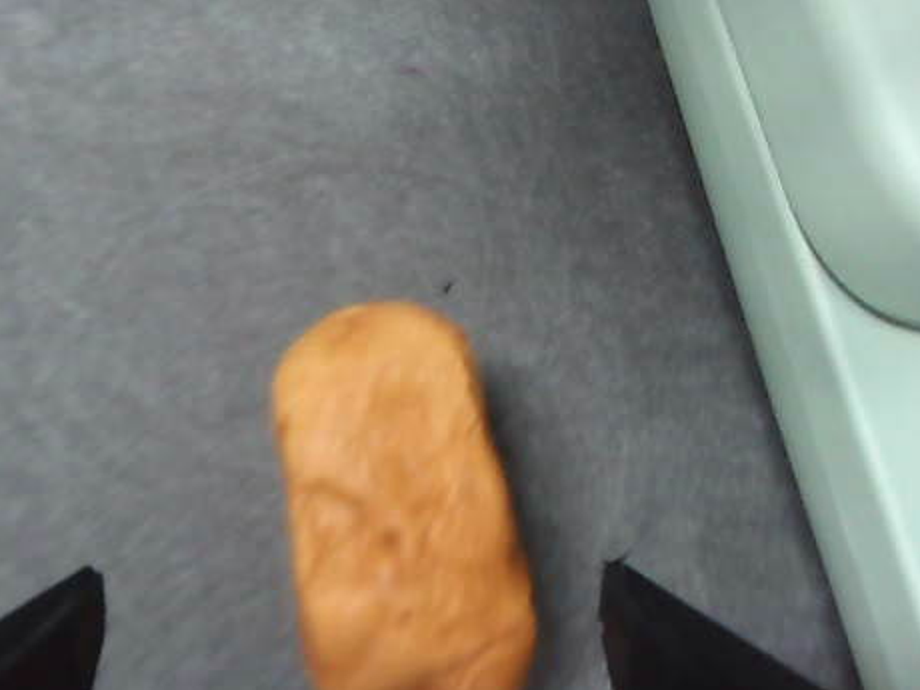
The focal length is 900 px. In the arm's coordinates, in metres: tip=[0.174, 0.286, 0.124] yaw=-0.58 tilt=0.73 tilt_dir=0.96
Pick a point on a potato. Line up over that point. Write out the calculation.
Potato: at (401, 513)
Where the gripper would land: (343, 633)
Offset right in the image ≈ 0.012 m
Offset up in the image ≈ 0.024 m
Image right, in the arm's axes = (cos(yaw), sin(yaw)) = (cos(-0.58), sin(-0.58)) = (0.836, -0.548)
Image up, in the arm's axes = (-sin(yaw), cos(yaw)) = (0.548, 0.836)
Move = offset right × image right + offset up × image up = 0.012 × (0.836, -0.548) + 0.024 × (0.548, 0.836) = (0.023, 0.013) m
New position = tip + move = (0.174, 0.286) + (0.023, 0.013) = (0.197, 0.299) m
Distance to move = √(0.023² + 0.013²) = 0.026 m
Lined up before moving (within 0.02 m)? 0.026 ≥ 0.02, so no
